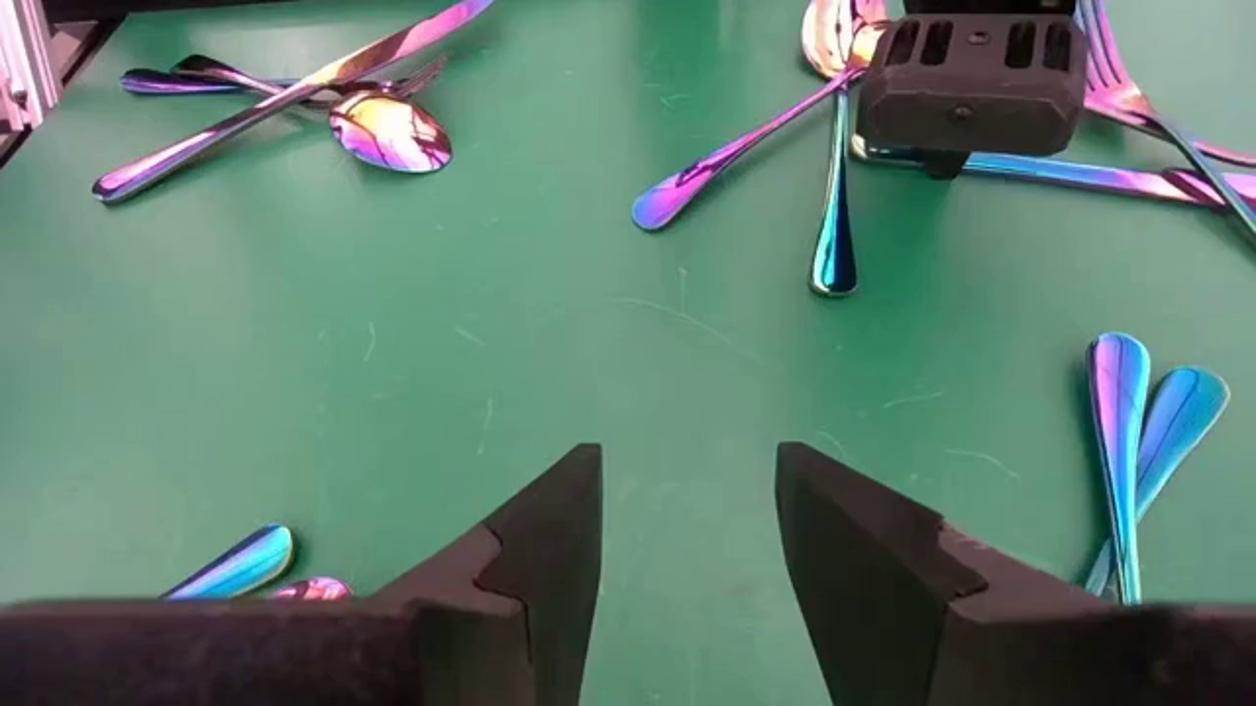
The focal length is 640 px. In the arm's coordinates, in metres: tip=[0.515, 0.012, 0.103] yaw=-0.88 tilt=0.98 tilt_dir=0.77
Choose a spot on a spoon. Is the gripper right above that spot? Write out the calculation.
Spoon: at (1119, 359)
Going straight down, the gripper lands at: (701, 605)
Offset right in the picture ≈ 0.147 m
Offset up in the picture ≈ 0.074 m
Picture right, in the arm's axes = (cos(yaw), sin(yaw)) = (cos(-0.88), sin(-0.88)) = (0.637, -0.771)
Picture up, in the arm's axes = (-sin(yaw), cos(yaw)) = (0.771, 0.637)
Move = offset right * picture right + offset up * picture up = 0.147 * (0.637, -0.771) + 0.074 * (0.771, 0.637) = (0.151, -0.066) m
New position = tip + move = (0.515, 0.012) + (0.151, -0.066) = (0.666, -0.054) m
Distance to move = sqrt(0.151^2 + (-0.066)^2) = 0.165 m
Lined up (within 0.02 m)? 0.165 >= 0.02, so no
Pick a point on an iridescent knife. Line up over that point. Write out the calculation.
Iridescent knife: at (1192, 393)
Going straight down, the gripper lands at: (701, 605)
Offset right in the picture ≈ 0.167 m
Offset up in the picture ≈ 0.062 m
Picture right, in the arm's axes = (cos(yaw), sin(yaw)) = (cos(-0.88), sin(-0.88)) = (0.637, -0.771)
Picture up, in the arm's axes = (-sin(yaw), cos(yaw)) = (0.771, 0.637)
Move = offset right * picture right + offset up * picture up = 0.167 * (0.637, -0.771) + 0.062 * (0.771, 0.637) = (0.154, -0.089) m
New position = tip + move = (0.515, 0.012) + (0.154, -0.089) = (0.669, -0.077) m
Distance to move = sqrt(0.154^2 + (-0.089)^2) = 0.178 m
Lined up before the move (within 0.02 m)? 0.178 >= 0.02, so no
